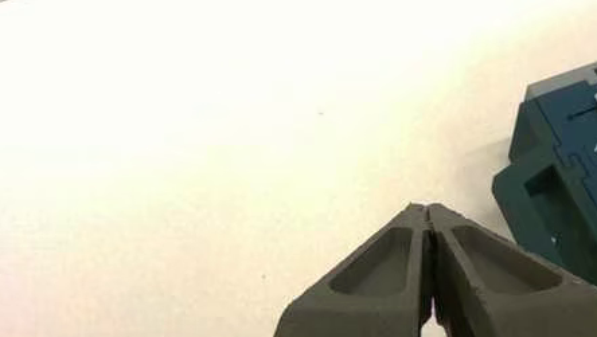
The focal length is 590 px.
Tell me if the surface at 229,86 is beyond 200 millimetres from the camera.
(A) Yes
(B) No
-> A
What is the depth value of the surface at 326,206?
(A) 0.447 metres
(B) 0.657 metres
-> A
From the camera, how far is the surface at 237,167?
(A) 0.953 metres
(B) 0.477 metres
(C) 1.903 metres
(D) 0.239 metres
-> B
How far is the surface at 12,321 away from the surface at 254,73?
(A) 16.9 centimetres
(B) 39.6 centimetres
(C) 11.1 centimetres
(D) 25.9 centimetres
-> D
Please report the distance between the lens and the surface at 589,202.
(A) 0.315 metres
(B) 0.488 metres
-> A
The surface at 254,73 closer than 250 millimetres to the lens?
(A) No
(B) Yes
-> A
